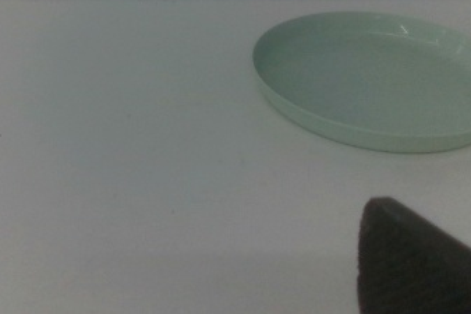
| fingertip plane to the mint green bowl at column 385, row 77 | 352 millimetres |
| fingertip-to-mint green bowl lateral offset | Right by 179 millimetres |
